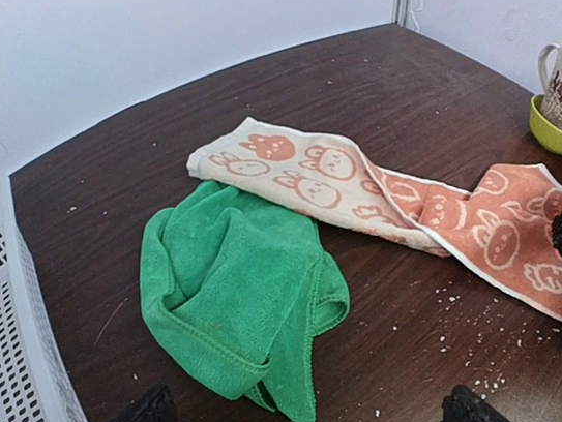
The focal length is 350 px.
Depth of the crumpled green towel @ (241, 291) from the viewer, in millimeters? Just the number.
233
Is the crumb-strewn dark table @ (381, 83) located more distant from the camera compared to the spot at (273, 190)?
Yes.
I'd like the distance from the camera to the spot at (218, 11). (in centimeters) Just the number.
53.0
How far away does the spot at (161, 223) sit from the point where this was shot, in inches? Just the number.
12.3
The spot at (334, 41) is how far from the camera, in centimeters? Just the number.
63.4
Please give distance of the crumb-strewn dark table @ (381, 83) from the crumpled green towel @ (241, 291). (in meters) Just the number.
0.425
